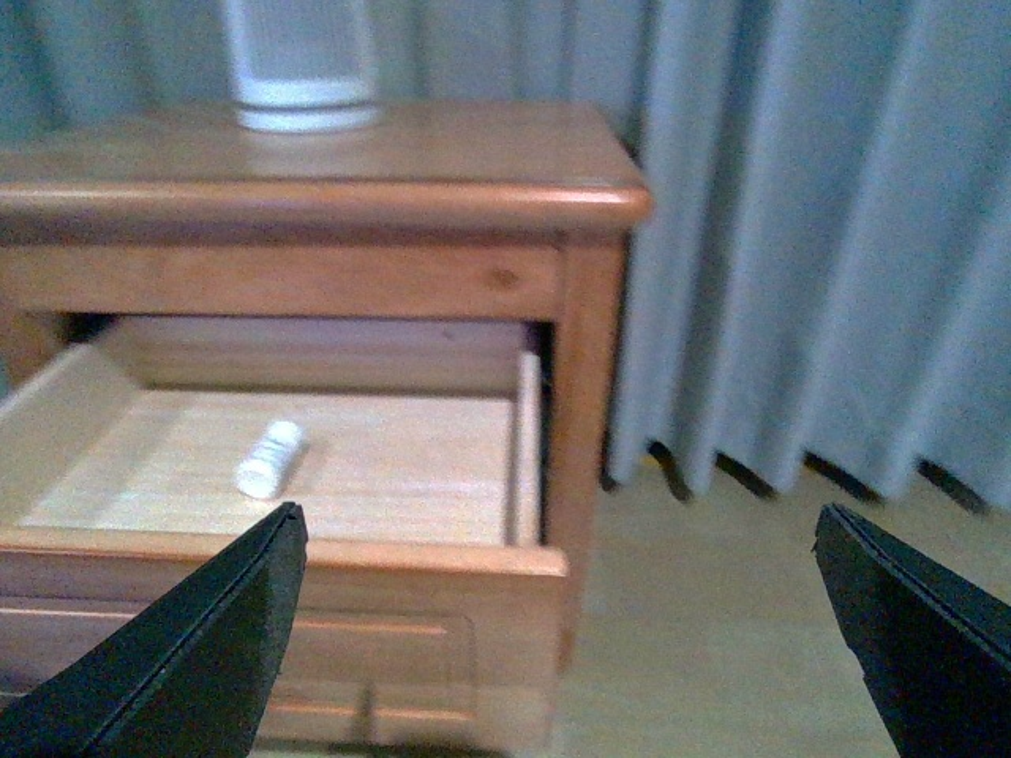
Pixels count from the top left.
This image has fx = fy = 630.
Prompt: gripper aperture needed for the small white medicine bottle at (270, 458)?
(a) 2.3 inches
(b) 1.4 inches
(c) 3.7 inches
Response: (b)

